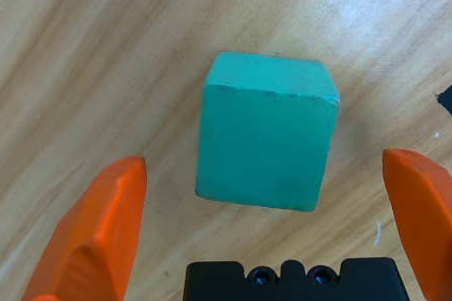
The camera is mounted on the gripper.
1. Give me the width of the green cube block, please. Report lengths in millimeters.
~39 millimeters
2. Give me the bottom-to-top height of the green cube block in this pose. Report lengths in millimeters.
~41 millimeters
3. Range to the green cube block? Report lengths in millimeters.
~120 millimeters
